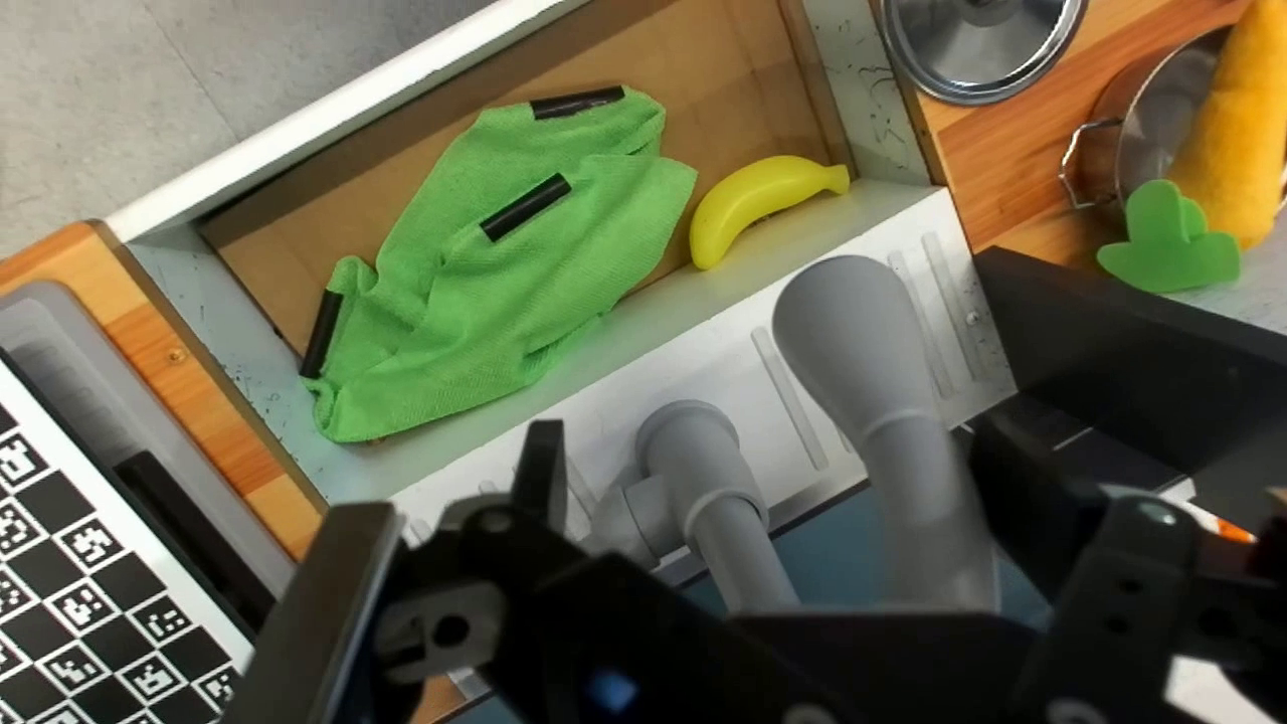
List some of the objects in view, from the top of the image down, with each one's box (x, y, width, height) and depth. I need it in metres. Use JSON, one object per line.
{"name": "metal pot lid", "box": [882, 0, 207, 106], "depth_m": 0.315}
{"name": "yellow plush carrot", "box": [1168, 0, 119, 249], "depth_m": 0.302}
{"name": "white drawer", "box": [107, 0, 907, 519], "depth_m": 0.343}
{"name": "metal pot", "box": [1059, 26, 172, 197], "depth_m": 0.321}
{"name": "green cloth", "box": [305, 88, 391, 354], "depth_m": 0.382}
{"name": "yellow toy banana", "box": [690, 156, 160, 114], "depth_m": 0.396}
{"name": "gray plastic tray", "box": [0, 282, 295, 315], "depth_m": 0.278}
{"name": "black white marker board", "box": [0, 360, 252, 364], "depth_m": 0.285}
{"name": "gray plastic pipe", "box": [626, 400, 173, 212], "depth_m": 0.281}

